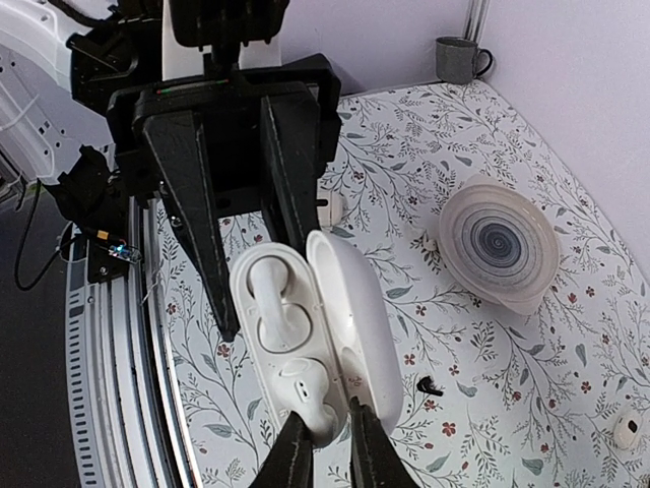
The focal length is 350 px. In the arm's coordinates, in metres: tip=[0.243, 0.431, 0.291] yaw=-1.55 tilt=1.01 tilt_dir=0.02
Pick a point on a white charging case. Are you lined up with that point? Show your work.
White charging case: pixel (332, 285)
Going straight down, the gripper lands at: (330, 419)
Error right in the image ≈ 0.002 m
Error up in the image ≈ 0.032 m
Image right, in the arm's axes = (cos(yaw), sin(yaw)) = (cos(-1.55), sin(-1.55)) = (0.021, -1.000)
Image up, in the arm's axes = (-sin(yaw), cos(yaw)) = (1.000, 0.021)
Move = error right × image right + error up × image up = 0.002 × (0.021, -1.000) + 0.032 × (1.000, 0.021) = (0.032, -0.001) m
Goal = tip + move = (0.243, 0.431) + (0.032, -0.001) = (0.275, 0.430) m
Distance to move = √(0.032² + (-0.001)²) = 0.032 m
Lined up (within 0.02 m)? 0.032 ≥ 0.02, so no
